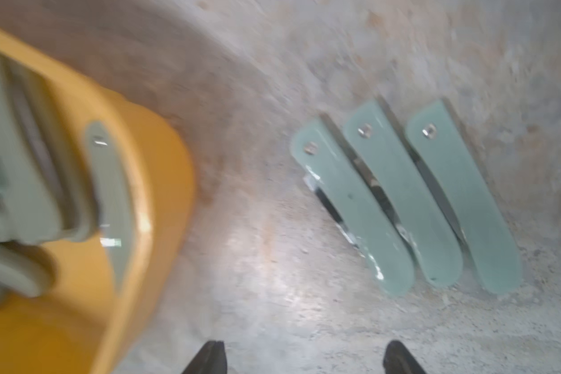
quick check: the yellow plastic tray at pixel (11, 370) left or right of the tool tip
Looks like left.
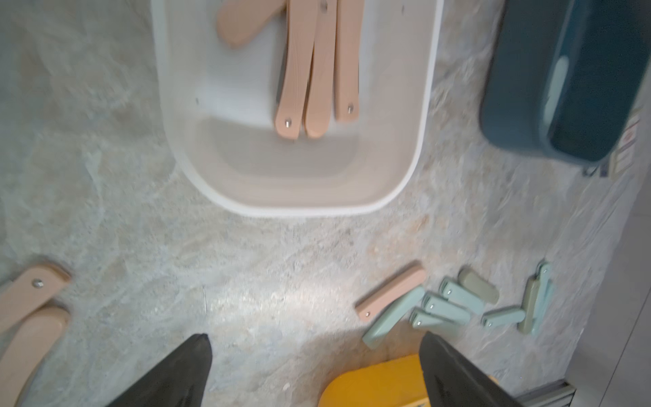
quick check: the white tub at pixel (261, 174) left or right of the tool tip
Looks like left.
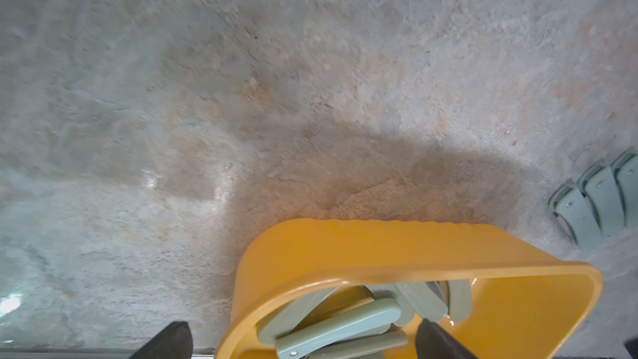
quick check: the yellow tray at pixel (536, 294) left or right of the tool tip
Looks like right.
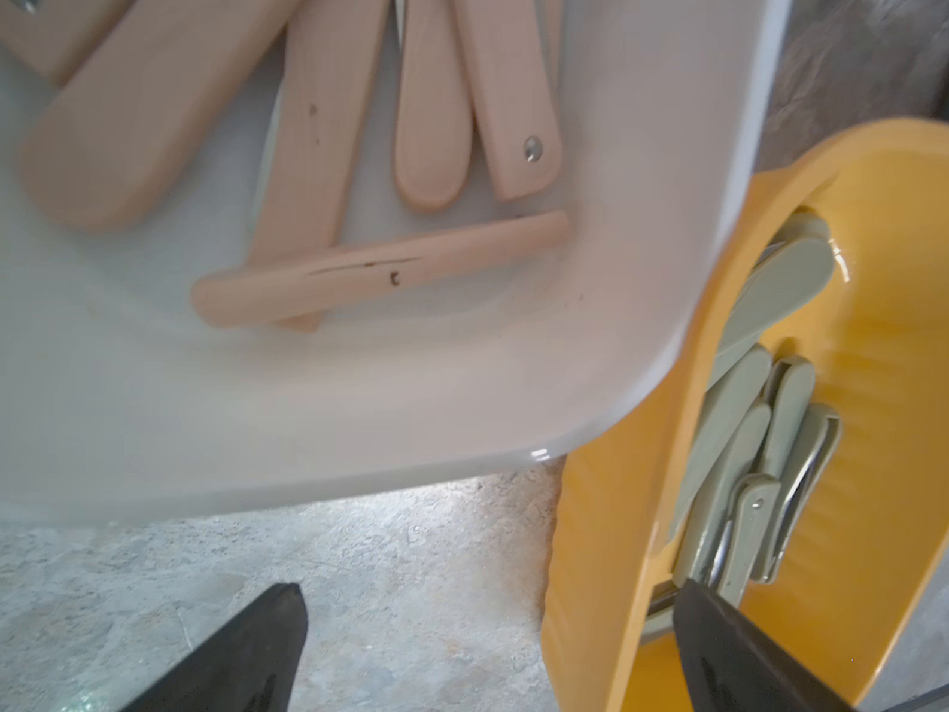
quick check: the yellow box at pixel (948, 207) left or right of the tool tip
Looks like right.
